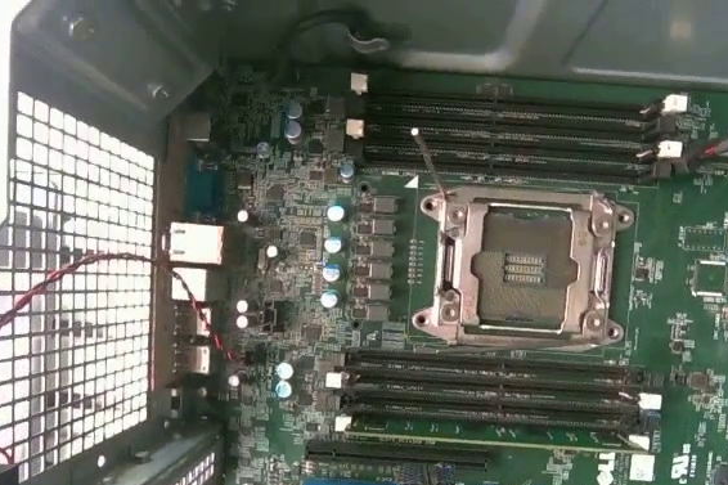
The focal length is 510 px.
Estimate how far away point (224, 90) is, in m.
0.24
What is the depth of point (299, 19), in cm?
20.5
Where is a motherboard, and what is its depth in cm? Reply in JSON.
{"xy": [564, 318], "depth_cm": 24.5}
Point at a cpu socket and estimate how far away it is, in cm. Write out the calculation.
Pixel: (524, 256)
Endpoints: (437, 263), (611, 274)
Apparent size = √((611 − 437)² + (274 − 263)²) = 174 px
True size ≈ 8.4 cm
Distance = focal length × true size / apparent size = 510 × 8.4 / 174 = 24.6 cm
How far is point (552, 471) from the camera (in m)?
0.25
